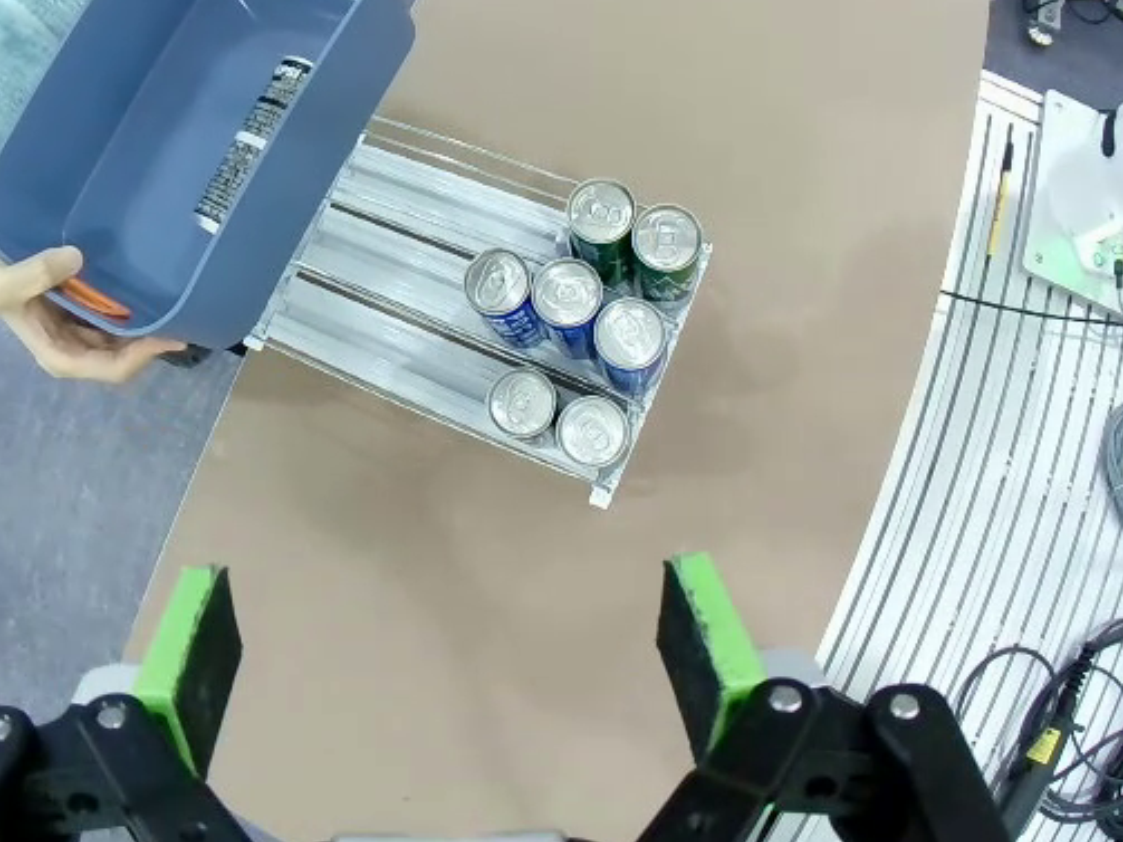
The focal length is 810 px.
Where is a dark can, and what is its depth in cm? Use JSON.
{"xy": [498, 275], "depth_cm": 58.7}
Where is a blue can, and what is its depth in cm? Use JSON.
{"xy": [632, 324], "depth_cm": 55.3}
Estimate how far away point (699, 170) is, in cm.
71.4
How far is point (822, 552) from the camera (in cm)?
61.8
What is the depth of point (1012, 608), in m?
0.664
